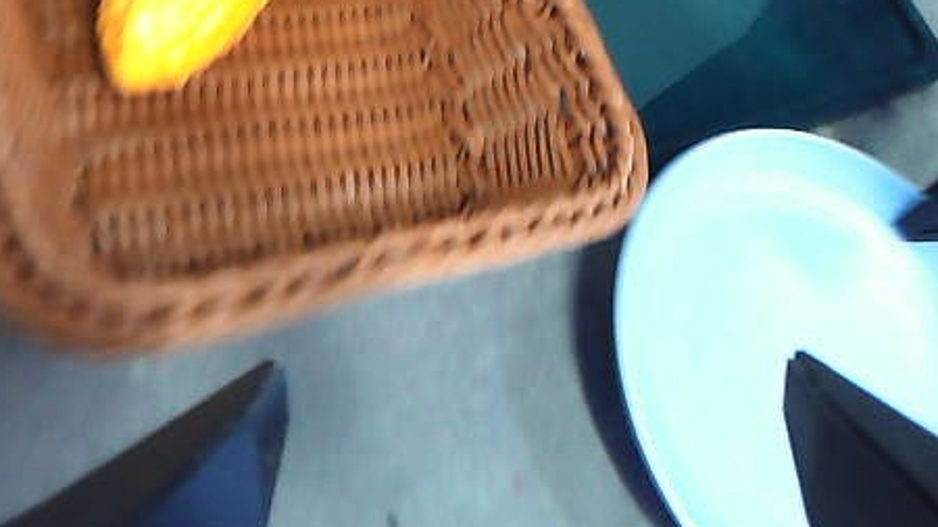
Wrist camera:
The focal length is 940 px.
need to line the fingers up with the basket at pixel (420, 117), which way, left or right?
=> left
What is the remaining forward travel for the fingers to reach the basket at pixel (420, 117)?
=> about 9.1 in
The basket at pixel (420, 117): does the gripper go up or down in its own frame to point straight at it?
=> down
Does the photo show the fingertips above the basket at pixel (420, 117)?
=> no
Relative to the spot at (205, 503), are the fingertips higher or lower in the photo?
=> higher
